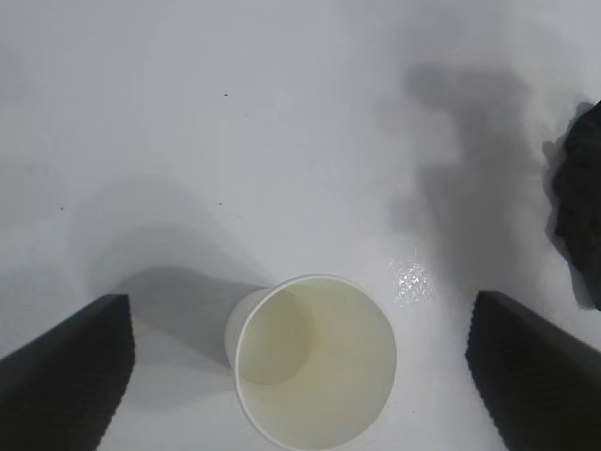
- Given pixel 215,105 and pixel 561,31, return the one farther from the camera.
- pixel 561,31
